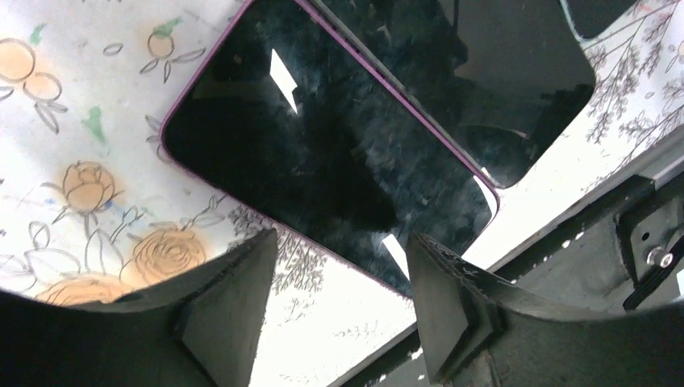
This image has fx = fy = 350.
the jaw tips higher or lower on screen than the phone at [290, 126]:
lower
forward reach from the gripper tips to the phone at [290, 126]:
21 millimetres
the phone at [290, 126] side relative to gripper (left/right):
left
